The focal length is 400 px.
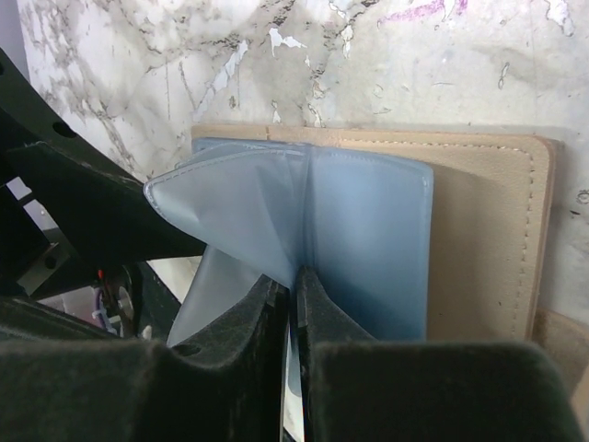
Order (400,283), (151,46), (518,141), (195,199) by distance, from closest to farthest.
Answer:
(518,141) → (400,283) → (195,199) → (151,46)

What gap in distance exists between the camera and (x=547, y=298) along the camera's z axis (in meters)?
0.091

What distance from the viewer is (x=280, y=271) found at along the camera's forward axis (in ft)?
0.433

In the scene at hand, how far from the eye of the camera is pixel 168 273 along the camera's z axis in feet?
0.909

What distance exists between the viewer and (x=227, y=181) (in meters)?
0.137

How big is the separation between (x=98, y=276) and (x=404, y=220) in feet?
1.144

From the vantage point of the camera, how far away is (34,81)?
0.484 m

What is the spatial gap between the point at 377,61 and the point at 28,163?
0.450 ft

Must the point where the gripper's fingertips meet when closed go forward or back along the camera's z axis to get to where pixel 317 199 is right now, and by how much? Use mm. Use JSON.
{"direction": "back", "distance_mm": 19}

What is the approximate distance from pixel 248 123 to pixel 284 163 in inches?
1.60

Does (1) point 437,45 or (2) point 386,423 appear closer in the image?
(2) point 386,423

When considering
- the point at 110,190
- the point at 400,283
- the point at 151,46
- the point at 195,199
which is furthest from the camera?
the point at 151,46

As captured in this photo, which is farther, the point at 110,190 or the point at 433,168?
the point at 110,190

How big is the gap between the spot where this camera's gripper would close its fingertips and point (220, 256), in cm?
3.1

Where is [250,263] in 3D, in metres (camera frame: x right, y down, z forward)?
(-0.014, 0.014, 0.133)

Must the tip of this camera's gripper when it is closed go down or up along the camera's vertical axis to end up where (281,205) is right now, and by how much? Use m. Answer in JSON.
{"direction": "up", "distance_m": 0.025}

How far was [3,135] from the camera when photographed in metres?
0.155

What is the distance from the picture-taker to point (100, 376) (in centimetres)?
3.2

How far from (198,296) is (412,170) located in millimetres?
99

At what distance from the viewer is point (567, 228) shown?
0.085 metres

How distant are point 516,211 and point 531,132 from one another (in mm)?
18

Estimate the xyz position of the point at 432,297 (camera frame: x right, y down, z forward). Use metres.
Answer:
(0.038, 0.021, 0.109)

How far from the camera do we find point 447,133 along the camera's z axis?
10.0 cm

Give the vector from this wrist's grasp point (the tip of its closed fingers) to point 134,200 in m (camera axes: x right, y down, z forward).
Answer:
(-0.062, -0.028, 0.010)

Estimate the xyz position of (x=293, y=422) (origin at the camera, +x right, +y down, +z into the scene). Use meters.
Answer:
(-0.001, 0.097, 0.192)

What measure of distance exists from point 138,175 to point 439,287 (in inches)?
9.21

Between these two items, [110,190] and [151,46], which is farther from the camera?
[151,46]
